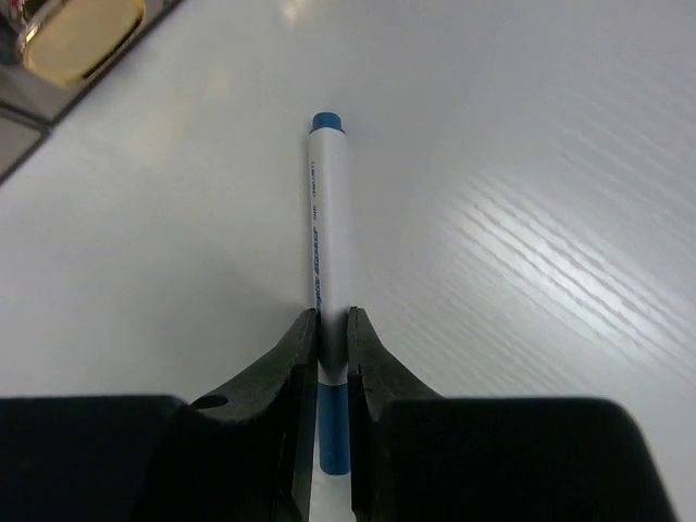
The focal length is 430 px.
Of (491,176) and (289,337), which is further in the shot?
(491,176)

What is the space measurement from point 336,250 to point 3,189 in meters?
0.129

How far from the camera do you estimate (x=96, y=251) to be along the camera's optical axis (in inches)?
6.27

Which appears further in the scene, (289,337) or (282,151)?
(282,151)

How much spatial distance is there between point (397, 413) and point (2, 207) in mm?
189

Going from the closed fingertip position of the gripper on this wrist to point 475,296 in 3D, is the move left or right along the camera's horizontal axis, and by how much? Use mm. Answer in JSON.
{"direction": "right", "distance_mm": 50}

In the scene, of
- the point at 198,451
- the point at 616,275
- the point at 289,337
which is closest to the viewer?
the point at 198,451

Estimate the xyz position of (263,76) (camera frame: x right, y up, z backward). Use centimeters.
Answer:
(-3.2, 6.9, -15.8)

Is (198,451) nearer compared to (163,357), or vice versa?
(198,451)

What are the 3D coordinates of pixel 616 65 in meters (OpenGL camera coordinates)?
(0.096, 0.072, -0.153)

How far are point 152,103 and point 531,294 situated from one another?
6.11 inches

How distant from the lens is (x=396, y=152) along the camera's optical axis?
155mm

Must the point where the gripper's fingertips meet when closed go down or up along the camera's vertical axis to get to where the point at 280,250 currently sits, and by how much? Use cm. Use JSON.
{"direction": "up", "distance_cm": 2.4}

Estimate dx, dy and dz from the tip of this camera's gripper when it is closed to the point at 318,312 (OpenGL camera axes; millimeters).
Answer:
(-6, 2, -1)

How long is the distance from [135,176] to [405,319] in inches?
4.43

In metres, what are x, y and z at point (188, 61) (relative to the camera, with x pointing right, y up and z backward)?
(-0.060, 0.075, -0.158)

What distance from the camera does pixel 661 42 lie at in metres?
0.153

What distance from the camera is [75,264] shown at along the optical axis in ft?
0.523

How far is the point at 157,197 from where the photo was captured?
0.520 feet

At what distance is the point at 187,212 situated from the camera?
158 millimetres

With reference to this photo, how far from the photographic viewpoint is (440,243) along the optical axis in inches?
6.06

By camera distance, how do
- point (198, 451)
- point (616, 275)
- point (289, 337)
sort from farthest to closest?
point (616, 275) > point (289, 337) > point (198, 451)

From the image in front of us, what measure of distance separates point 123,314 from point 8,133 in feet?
0.243

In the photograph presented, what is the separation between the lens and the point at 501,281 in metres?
0.153

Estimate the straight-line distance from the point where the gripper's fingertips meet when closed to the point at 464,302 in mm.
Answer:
47

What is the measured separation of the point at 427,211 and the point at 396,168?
19 millimetres

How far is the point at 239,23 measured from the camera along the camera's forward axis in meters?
0.158
